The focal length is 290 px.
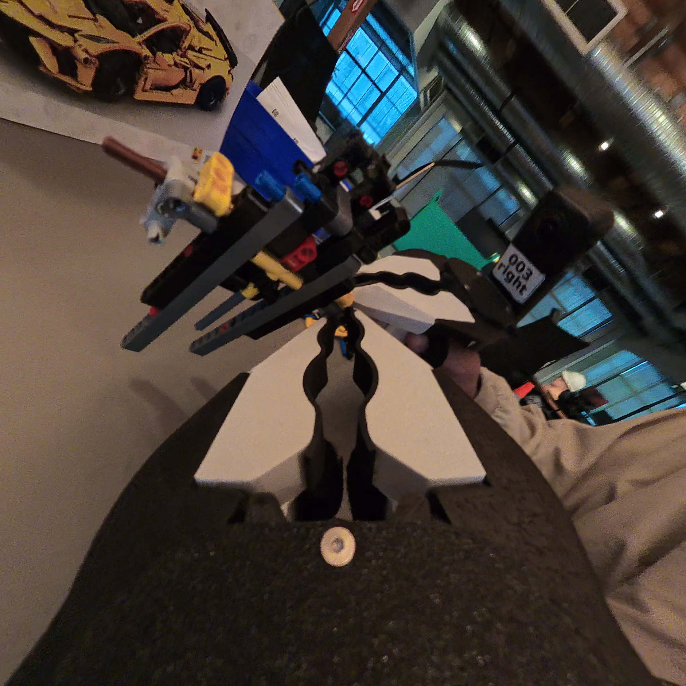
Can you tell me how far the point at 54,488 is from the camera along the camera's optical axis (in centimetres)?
11.6

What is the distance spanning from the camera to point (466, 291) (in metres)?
0.217

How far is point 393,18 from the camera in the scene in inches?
161.18

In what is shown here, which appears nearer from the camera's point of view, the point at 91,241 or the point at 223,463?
the point at 223,463

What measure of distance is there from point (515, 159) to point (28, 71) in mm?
6211

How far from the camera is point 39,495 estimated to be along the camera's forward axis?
112 mm

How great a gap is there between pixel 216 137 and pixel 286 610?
0.471 metres

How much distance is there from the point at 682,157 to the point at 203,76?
13.093ft

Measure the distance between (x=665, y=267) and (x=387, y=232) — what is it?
5.926 metres

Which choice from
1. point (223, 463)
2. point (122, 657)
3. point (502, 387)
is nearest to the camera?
point (122, 657)

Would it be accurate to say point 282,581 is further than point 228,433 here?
No

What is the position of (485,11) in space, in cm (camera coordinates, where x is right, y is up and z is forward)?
(180.1, 417.8, 368.3)

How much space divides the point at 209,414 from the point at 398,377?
0.056 m

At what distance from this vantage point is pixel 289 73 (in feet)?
3.732

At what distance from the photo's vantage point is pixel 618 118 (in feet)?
8.580

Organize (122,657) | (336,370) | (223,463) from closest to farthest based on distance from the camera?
(122,657)
(223,463)
(336,370)

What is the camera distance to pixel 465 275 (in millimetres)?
232

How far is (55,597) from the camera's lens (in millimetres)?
101

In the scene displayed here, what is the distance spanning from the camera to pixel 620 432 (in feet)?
1.104

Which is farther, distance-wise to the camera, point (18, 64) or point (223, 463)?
point (18, 64)

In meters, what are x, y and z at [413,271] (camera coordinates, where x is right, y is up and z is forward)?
(0.049, 0.049, 0.203)

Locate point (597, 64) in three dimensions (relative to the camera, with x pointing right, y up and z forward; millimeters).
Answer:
(2119, 2319, 2427)
